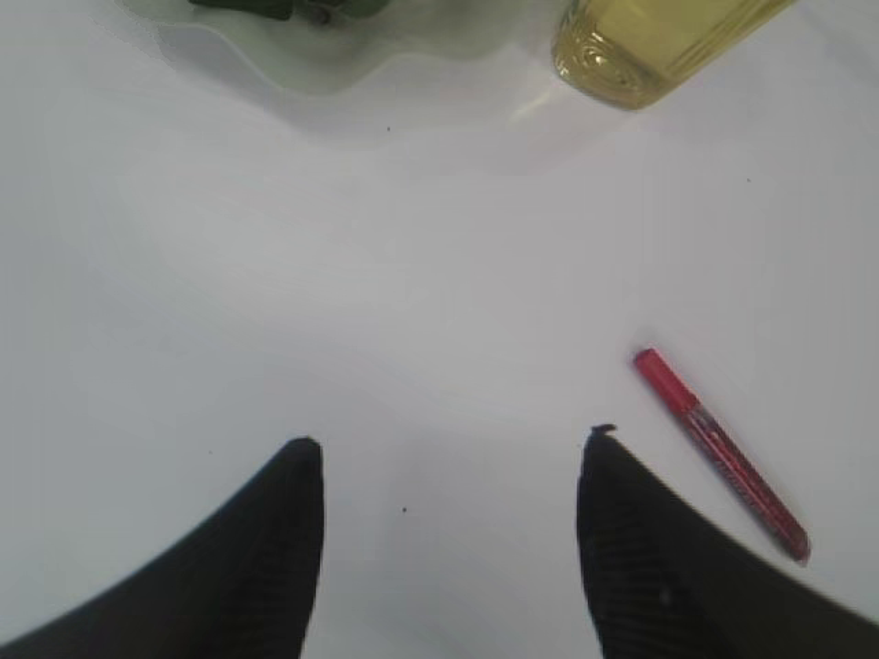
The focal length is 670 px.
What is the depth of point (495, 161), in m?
0.321
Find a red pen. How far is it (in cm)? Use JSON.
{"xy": [679, 398], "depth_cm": 32.3}
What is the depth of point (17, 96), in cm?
28.9
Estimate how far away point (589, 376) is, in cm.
32.3
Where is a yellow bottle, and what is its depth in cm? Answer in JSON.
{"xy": [624, 51], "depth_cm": 30.4}
